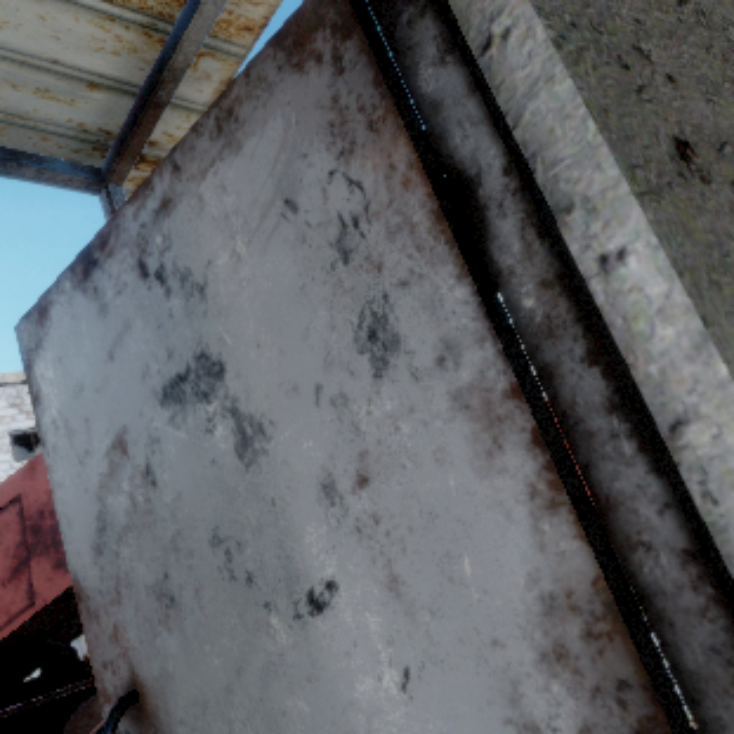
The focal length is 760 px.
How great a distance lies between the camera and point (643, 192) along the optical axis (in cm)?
89

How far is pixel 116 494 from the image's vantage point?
1.51 metres

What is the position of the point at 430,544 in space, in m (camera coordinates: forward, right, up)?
(1.02, 0.08, -0.23)

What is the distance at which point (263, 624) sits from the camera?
1.24 metres

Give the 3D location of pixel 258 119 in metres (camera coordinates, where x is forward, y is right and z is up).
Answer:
(1.22, -0.18, 0.41)

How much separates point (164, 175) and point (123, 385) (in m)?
0.42

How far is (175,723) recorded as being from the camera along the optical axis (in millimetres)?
1395

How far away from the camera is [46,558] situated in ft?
27.2

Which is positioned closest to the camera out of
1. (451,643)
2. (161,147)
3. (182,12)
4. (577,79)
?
(577,79)

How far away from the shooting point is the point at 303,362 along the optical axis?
1166 millimetres

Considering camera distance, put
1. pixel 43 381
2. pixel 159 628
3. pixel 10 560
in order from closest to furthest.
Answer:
pixel 159 628 → pixel 43 381 → pixel 10 560

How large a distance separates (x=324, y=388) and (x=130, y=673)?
2.57ft

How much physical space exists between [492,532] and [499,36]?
2.10 feet

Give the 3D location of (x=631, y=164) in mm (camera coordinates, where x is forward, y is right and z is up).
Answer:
(910, 310, 242)

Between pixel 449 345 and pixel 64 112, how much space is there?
1842mm

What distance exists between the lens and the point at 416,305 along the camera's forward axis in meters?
1.03

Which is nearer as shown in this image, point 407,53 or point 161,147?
point 407,53

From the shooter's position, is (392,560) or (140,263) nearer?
(392,560)

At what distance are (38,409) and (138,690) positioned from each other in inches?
26.2

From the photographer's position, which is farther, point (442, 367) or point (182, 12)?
point (182, 12)

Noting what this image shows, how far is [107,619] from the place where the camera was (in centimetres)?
154

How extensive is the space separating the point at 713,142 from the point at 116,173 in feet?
6.41

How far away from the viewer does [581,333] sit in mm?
910
